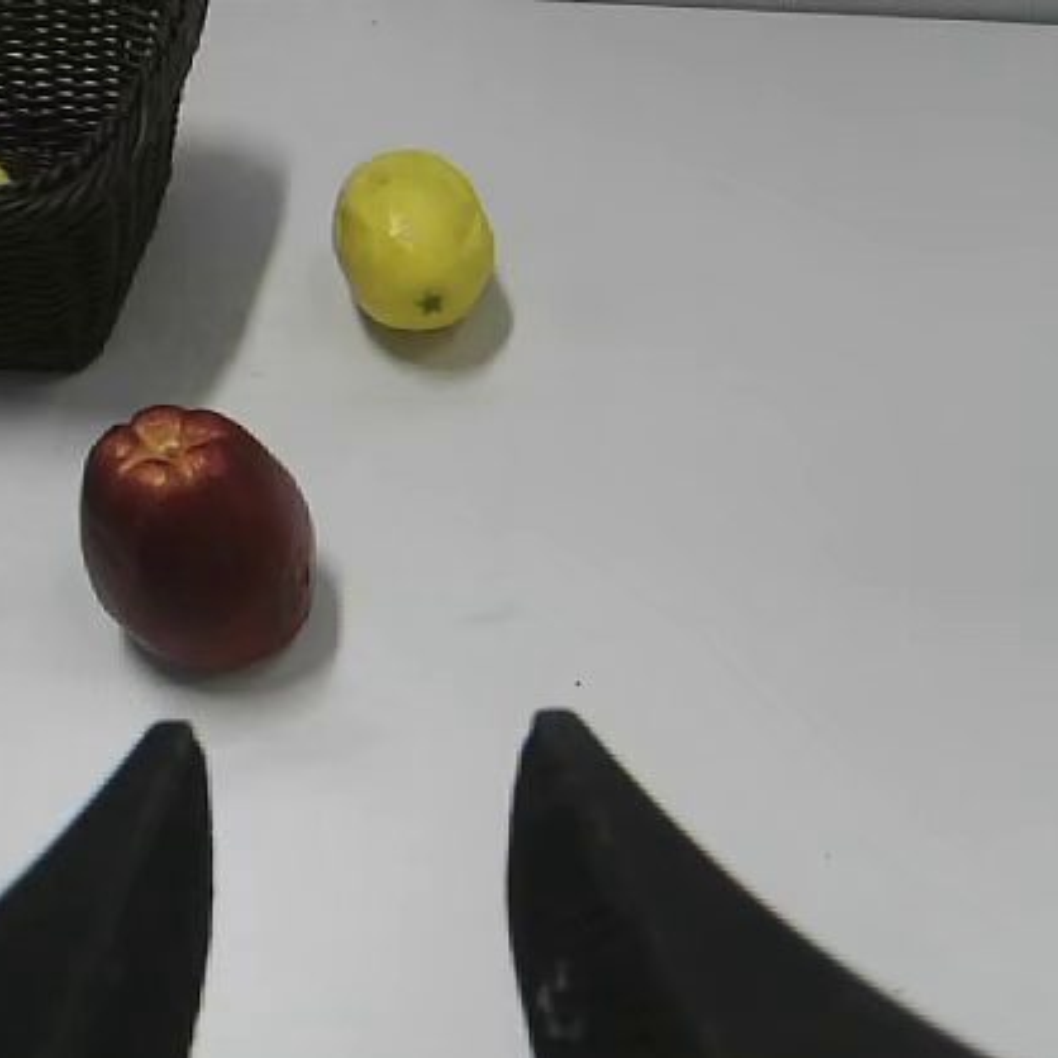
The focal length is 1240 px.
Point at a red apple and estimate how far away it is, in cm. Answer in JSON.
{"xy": [198, 537], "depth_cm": 36.0}
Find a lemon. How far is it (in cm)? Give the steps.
Location: (416, 241)
Opposite edges: (385, 156), (443, 331)
Span in the image = √((443 - 385)² + (331 - 156)²) = 184 px
Physical span ≈ 7.4 cm
Distance = focal length × physical span / span in the image = 1240 × 7.4 / 184 = 49.9 cm
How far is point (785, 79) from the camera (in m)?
0.595
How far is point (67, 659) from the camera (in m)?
0.426
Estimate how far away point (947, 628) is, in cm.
38.9
